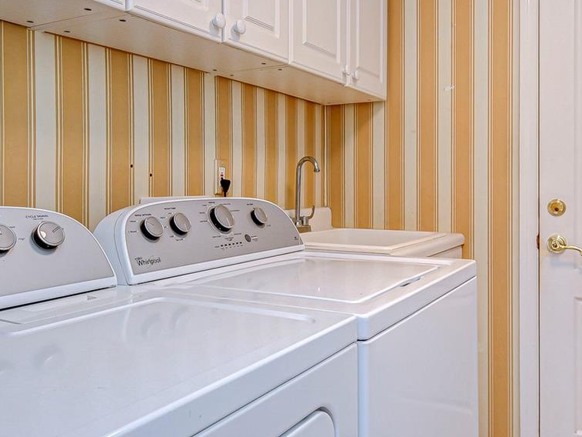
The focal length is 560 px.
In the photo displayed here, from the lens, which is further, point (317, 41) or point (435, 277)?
point (317, 41)

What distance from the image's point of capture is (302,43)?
1.76m

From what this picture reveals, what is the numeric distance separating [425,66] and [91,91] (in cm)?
151

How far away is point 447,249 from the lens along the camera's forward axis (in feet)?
7.09

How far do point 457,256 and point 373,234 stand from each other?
1.20 feet

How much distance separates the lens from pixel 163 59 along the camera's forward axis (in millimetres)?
1670

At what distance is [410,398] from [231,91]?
127 centimetres

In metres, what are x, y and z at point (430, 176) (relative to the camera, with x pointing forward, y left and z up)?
(2.43, -0.63, 0.19)

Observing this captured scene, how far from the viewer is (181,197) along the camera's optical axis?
64.1 inches

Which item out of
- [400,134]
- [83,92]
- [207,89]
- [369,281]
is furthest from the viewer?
[400,134]

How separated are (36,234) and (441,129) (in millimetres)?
1782

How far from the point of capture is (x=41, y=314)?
963 millimetres

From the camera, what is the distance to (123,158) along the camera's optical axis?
1.58m

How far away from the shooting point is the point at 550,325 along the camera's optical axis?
2.19m

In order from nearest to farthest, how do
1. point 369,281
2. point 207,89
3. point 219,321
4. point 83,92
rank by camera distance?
1. point 219,321
2. point 369,281
3. point 83,92
4. point 207,89

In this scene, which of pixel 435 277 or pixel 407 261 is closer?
pixel 435 277

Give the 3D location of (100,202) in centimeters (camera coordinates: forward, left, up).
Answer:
(153, 51, 5)

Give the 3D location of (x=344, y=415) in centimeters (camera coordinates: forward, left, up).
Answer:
(89, -9, -30)

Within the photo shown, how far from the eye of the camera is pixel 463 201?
2.36 meters

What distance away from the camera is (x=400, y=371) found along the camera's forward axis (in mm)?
1054

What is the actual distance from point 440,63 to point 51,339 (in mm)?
2046

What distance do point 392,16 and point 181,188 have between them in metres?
1.37

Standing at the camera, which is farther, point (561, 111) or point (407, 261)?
point (561, 111)
